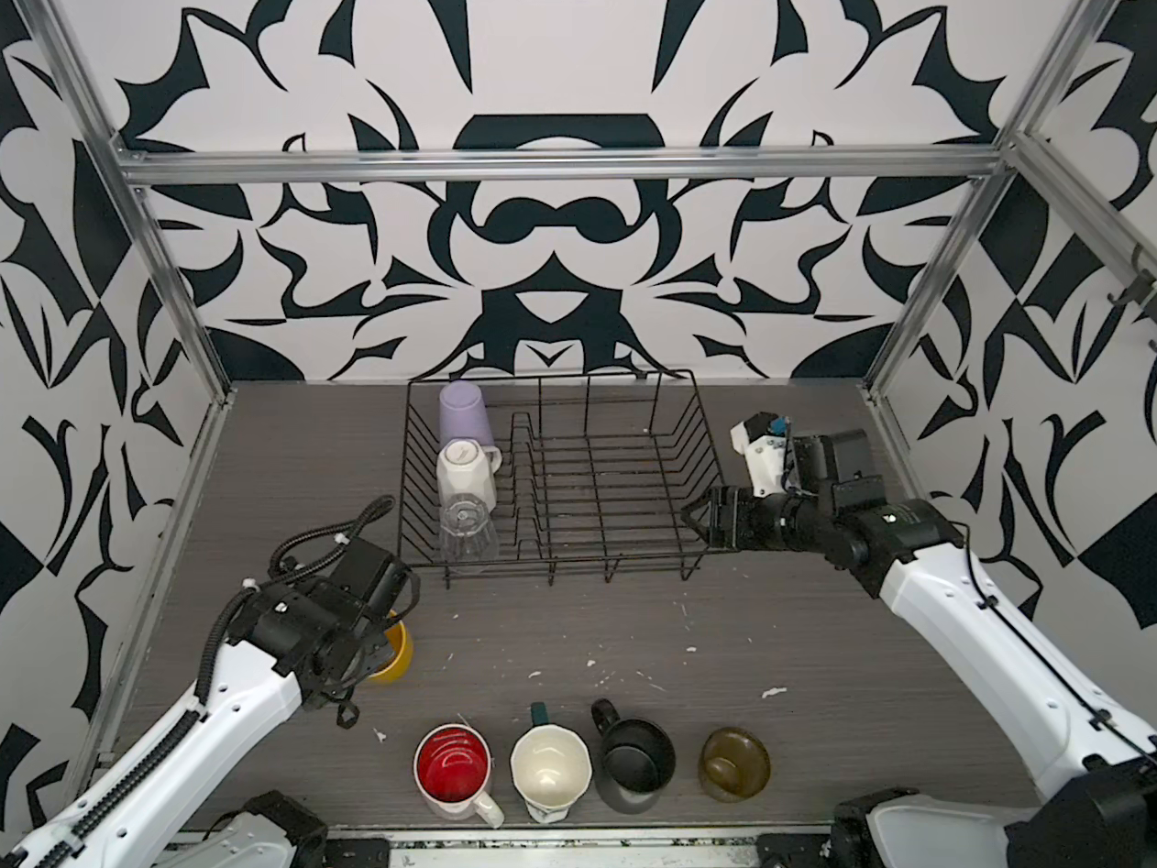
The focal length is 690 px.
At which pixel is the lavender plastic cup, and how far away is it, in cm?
(463, 405), 99.6 cm
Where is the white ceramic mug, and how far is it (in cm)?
(462, 465), 95.1 cm
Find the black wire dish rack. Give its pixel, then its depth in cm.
(599, 474), 108.0 cm
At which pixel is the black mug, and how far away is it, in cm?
(638, 755), 83.0 cm
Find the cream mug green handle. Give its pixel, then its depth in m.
(552, 767), 0.810 m
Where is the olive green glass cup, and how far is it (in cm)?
(734, 761), 82.2 cm
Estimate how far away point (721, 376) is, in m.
1.24
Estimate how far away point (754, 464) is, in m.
0.74
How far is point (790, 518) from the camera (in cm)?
67.8
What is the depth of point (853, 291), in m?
1.14
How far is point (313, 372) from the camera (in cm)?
127.0
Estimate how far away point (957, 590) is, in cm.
51.5
